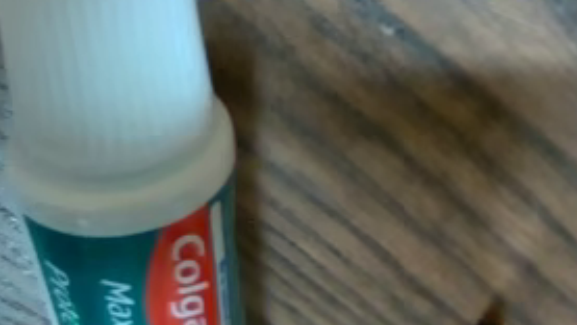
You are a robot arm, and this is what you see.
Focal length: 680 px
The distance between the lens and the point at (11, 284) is 8.6cm.
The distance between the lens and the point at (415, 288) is 9.5cm.
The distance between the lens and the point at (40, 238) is 5.8cm.
